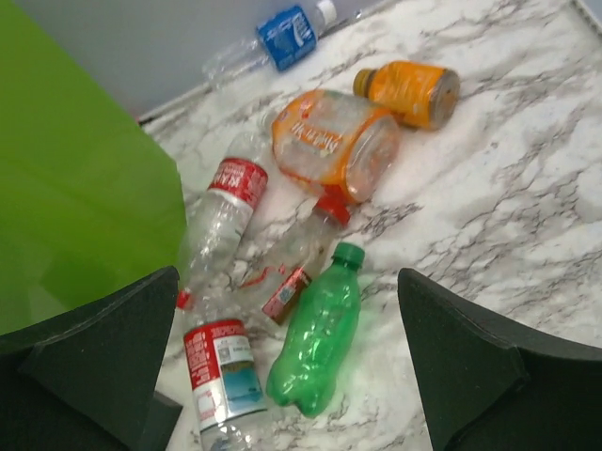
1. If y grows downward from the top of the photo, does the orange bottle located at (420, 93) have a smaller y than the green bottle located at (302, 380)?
Yes
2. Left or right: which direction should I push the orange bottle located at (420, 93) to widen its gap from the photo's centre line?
Right
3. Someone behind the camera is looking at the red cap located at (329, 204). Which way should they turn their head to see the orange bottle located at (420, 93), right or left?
Right
